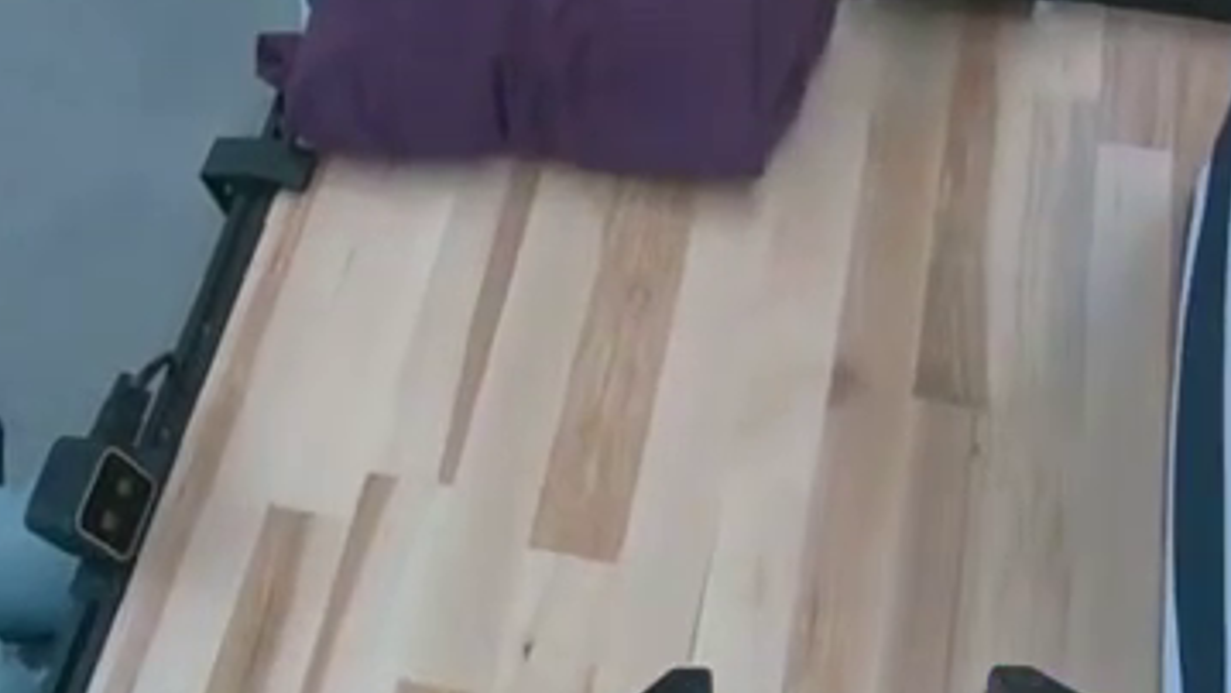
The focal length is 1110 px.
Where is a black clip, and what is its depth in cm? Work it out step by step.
Pixel: (248, 166)
Edge pixels: (204, 174), (310, 174)
Apparent size = 310 - 204 = 106 px
Actual size: about 6.0 cm
Distance from the camera = focal length * actual size / apparent size = 1110 * 6.0 / 106 = 62.8 cm
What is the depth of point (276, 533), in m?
0.538
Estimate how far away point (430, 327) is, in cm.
58.8
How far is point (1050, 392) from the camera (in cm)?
59.5
